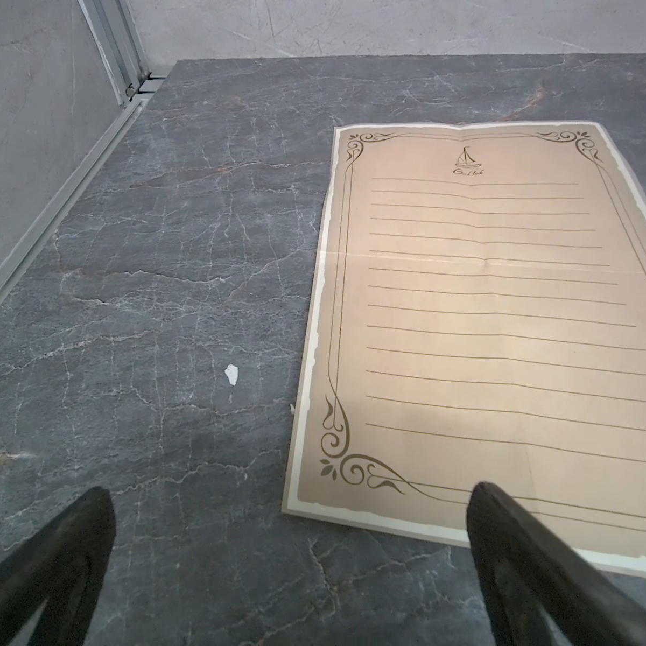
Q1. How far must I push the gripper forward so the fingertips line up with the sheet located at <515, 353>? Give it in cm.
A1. 8 centimeters

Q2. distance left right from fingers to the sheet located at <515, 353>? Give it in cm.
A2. right 11 centimeters

